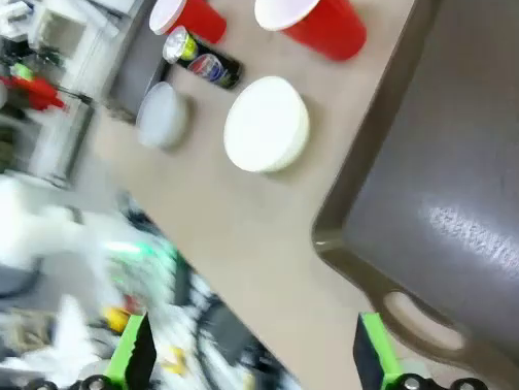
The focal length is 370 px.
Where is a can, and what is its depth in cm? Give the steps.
Position in the image: (184, 51)
Edge pixels: (194, 73), (210, 47)
Apparent size = √((210 − 194)² + (73 − 47)²) = 31 px
True size ≈ 4.2 cm
Distance from the camera = focal length × true size / apparent size = 370 × 4.2 / 31 = 50.1 cm
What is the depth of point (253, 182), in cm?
48.3
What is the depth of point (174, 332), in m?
0.810
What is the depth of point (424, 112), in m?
0.323
